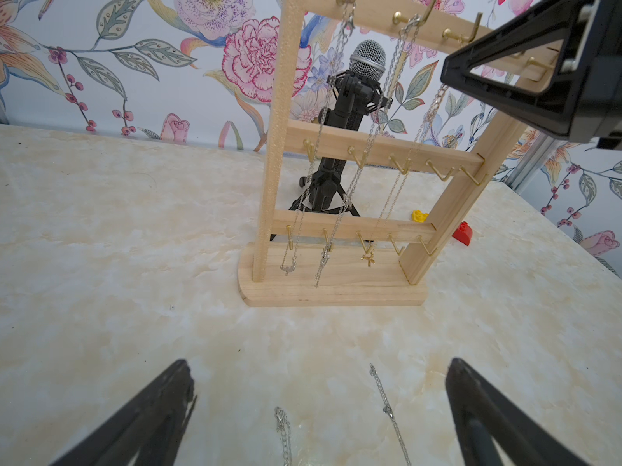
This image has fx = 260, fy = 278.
Q: the depth at the counter @ (71, 242)?
A: It's roughly 11.9 inches from the lens.
Q: Along the viewing direction, how far away is the point at (246, 268)?
A: Depth: 12.2 inches.
Q: Let me know the depth of the jewelry display stand @ (354, 146).
A: Estimated at 8.8 inches.
Q: Does the camera see the point at (180, 299) at a greater distance than the point at (588, 260)? Return a boolean.
A: false
Q: How much distance separates the camera from the point at (475, 421)?
A: Approximately 3.2 inches.
